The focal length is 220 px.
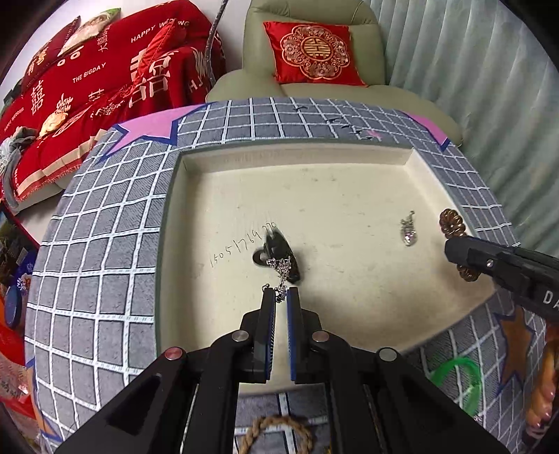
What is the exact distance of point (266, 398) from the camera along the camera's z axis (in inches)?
4.55

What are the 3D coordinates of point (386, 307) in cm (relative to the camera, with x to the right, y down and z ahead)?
(8.4, 5.5, 15.2)

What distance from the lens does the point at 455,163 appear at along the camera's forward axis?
11.86 inches

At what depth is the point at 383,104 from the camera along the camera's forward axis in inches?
25.48

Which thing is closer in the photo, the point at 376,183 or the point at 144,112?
the point at 376,183

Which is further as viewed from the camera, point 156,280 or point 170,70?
point 170,70

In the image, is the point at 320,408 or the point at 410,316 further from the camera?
the point at 410,316

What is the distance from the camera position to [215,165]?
8.38 inches

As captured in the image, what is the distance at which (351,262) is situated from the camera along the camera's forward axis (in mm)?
172

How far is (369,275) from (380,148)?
16.3 cm

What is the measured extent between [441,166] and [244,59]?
101.5 cm

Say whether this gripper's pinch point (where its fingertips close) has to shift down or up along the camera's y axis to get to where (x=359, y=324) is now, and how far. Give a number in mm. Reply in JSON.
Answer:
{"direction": "down", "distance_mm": 29}

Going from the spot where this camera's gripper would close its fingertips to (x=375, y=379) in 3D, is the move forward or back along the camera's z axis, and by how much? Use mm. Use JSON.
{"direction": "back", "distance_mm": 69}

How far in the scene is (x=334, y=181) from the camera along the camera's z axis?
0.223m

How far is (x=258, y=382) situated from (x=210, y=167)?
207mm

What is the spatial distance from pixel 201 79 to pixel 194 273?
761mm

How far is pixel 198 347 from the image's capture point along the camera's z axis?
0.129 metres

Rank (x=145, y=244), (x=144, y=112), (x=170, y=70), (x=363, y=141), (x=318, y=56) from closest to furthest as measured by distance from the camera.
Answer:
(x=145, y=244) < (x=363, y=141) < (x=170, y=70) < (x=144, y=112) < (x=318, y=56)

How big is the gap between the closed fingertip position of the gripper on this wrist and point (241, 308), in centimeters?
3.6

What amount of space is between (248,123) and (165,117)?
173 mm

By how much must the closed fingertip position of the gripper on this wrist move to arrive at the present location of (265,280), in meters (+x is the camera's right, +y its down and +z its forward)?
(-0.012, -0.003, 0.029)

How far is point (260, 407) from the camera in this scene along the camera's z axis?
0.112 meters

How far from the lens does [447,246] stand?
0.122 m

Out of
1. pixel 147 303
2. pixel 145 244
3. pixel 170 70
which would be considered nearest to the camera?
pixel 147 303

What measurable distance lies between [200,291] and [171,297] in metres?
0.026

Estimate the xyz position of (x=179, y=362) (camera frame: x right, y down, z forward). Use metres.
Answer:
(-0.037, 0.045, 0.062)

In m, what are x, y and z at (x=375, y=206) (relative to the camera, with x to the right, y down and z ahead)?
(0.097, -0.033, 0.208)
